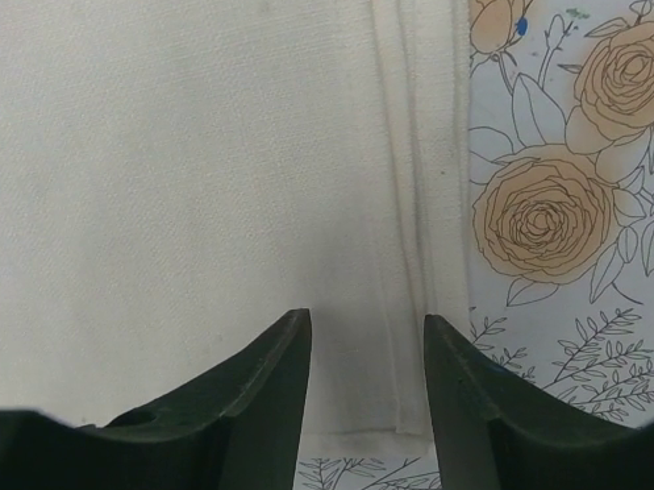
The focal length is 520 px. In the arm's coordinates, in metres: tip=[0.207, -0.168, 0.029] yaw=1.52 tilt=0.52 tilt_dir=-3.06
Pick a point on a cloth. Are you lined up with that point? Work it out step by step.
Cloth: at (212, 131)
Spot straight below the gripper: (368, 304)
Offset right in the image ≈ -0.044 m
Offset up in the image ≈ 0.053 m
Image right, in the arm's axes = (cos(yaw), sin(yaw)) = (cos(1.52), sin(1.52)) = (0.051, 0.999)
Image up, in the arm's axes = (-sin(yaw), cos(yaw)) = (-0.999, 0.051)
Move = offset right × image right + offset up × image up = -0.044 × (0.051, 0.999) + 0.053 × (-0.999, 0.051) = (-0.055, -0.041) m
Goal = tip + move = (0.207, -0.168) + (-0.055, -0.041) = (0.152, -0.209) m
Length of the move = √((-0.055)² + (-0.041)²) = 0.069 m
Lined up (within 0.02 m)? 0.069 ≥ 0.02, so no
